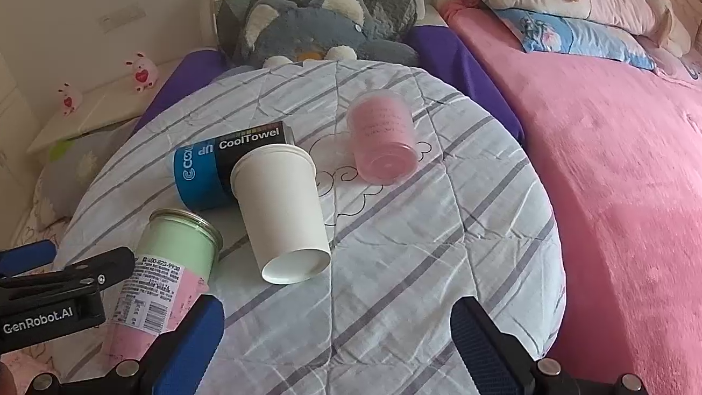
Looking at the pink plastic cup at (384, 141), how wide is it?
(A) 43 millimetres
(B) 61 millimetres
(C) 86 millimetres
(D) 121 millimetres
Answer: B
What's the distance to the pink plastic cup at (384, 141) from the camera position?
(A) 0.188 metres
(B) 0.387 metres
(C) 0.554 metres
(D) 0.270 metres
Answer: D
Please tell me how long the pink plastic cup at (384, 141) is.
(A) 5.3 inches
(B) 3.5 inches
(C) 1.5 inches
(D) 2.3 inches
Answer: B
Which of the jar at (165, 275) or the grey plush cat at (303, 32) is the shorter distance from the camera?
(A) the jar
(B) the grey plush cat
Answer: A
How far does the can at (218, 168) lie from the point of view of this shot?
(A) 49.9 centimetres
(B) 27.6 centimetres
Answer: B
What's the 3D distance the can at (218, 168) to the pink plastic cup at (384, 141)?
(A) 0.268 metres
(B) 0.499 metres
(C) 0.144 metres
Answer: C
